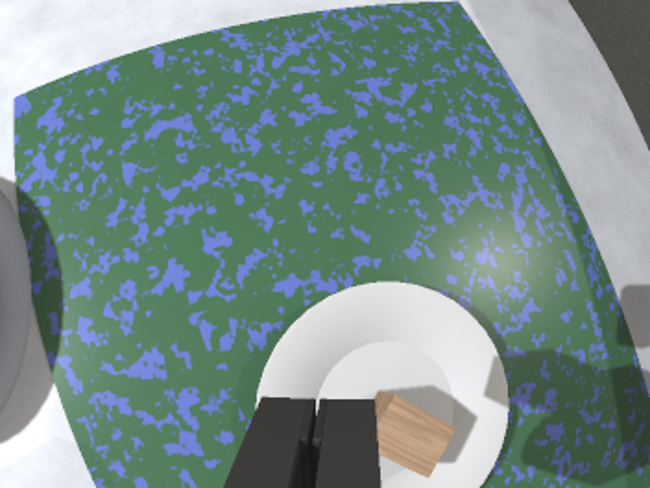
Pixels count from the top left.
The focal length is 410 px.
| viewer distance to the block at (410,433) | 18.2 cm |
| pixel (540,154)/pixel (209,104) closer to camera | pixel (209,104) |
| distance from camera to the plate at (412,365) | 21.9 cm |
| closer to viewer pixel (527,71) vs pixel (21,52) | pixel (21,52) |
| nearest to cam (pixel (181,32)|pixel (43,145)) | pixel (43,145) |
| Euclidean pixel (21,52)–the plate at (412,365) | 36.2 cm |
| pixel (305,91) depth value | 25.9 cm |
